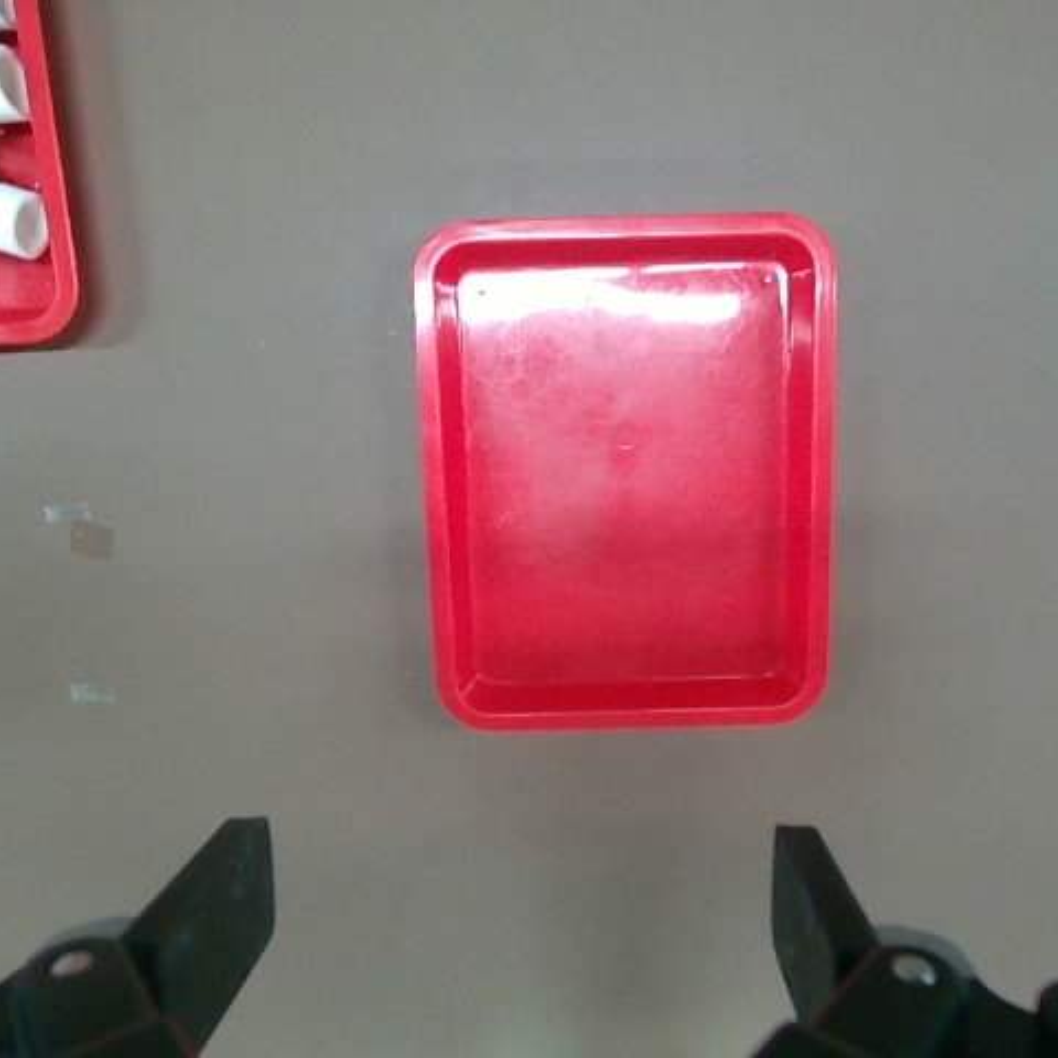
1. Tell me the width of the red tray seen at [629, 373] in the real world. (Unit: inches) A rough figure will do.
10 in
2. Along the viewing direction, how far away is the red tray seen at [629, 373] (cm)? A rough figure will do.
57 cm
